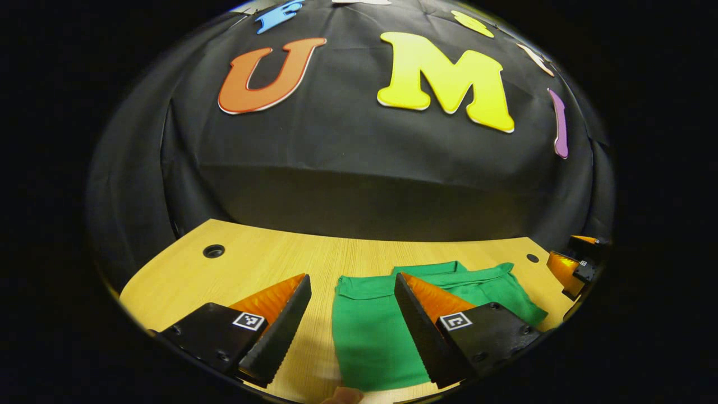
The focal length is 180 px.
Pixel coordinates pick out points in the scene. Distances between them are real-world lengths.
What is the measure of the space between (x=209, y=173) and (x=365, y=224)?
426 mm

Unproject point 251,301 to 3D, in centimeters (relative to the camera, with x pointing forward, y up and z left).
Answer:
(8.6, -7.0, 6.9)

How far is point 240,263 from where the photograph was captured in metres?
0.265

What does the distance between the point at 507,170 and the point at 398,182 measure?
27.3 cm

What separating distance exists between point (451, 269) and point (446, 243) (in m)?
0.124

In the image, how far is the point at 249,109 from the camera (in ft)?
0.974

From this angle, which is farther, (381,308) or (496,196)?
(496,196)

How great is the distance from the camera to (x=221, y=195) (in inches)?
14.46

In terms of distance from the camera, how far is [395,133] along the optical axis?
0.308m

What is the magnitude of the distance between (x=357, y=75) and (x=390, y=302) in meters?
0.476

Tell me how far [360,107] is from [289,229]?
34.4 centimetres

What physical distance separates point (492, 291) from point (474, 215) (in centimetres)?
21.2

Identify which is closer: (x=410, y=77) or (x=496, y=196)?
(x=410, y=77)

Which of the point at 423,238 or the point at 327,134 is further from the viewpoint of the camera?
the point at 423,238

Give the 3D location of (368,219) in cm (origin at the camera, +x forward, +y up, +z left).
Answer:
(38.3, -3.2, -2.4)

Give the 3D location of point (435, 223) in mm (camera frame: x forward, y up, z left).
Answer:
(382, -44, -179)

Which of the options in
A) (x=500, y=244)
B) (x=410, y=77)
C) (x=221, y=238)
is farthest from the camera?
(x=500, y=244)

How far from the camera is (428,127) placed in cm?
29.6

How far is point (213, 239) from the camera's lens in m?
0.310

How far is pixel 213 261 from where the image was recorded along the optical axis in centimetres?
24.5

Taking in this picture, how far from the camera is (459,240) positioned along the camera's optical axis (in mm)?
410

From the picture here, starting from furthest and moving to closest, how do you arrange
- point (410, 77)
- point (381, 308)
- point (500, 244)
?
1. point (500, 244)
2. point (410, 77)
3. point (381, 308)

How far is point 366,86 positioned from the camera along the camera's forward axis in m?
0.286
